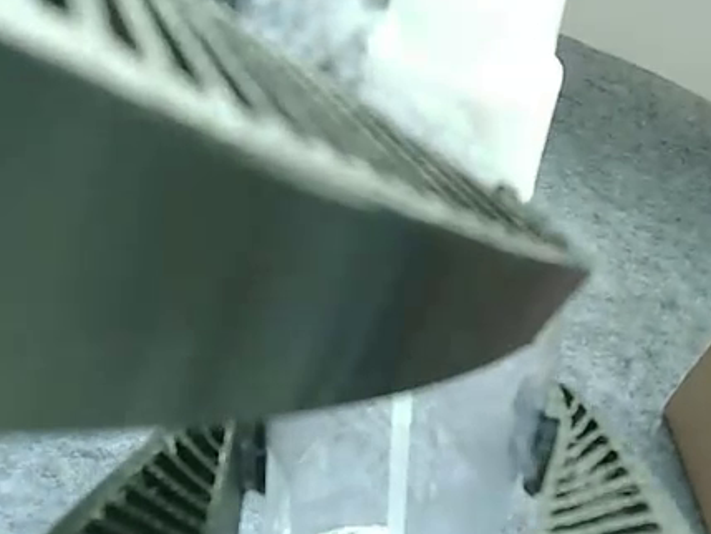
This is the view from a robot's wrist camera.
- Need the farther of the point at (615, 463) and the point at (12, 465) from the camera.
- The point at (12, 465) is deeper.
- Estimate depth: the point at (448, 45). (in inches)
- 3.1 in or so.
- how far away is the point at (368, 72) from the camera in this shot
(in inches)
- Around 3.3 in.
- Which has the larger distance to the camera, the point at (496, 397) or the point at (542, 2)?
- My answer is the point at (496, 397).
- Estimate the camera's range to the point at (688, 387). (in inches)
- 9.6 in.
